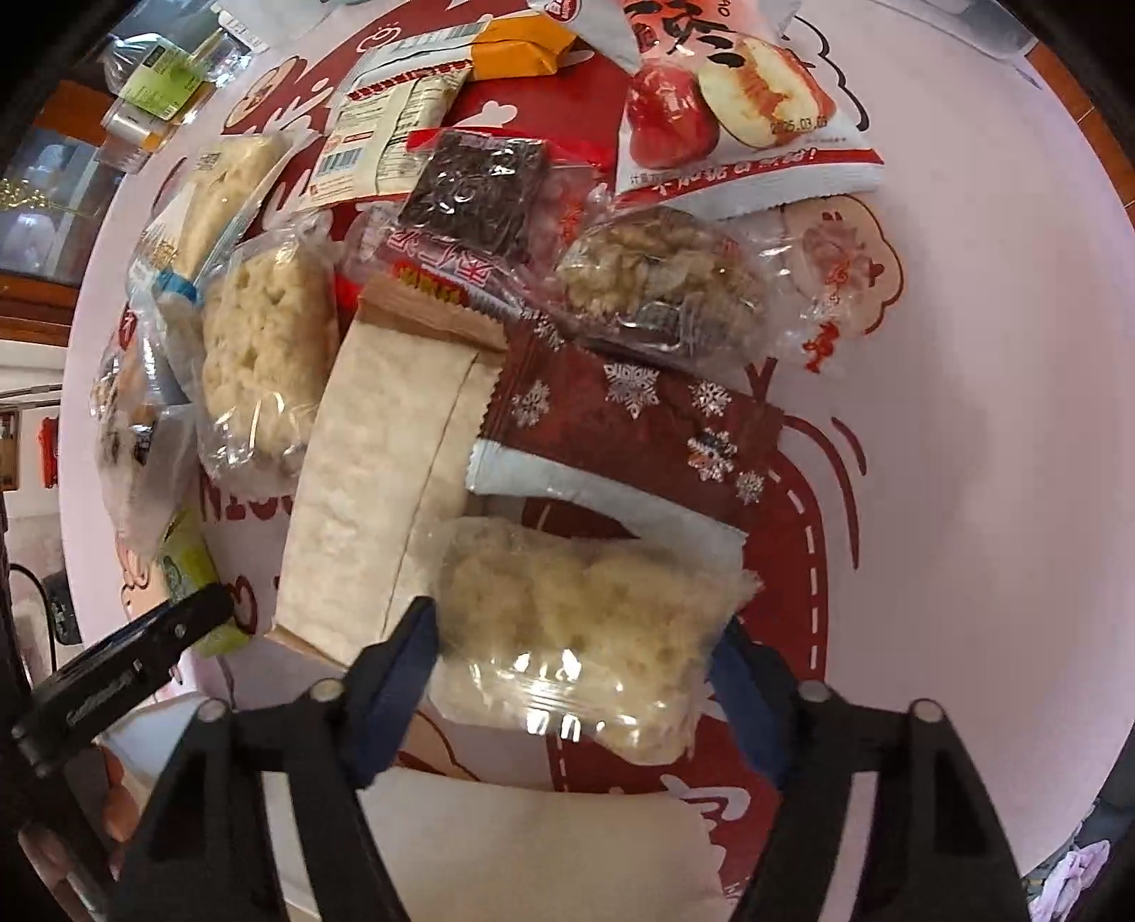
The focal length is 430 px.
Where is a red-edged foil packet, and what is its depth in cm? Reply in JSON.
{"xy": [667, 452], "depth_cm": 11.1}
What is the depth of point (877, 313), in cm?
10.8
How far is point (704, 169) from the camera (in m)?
0.098
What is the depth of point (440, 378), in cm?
11.2
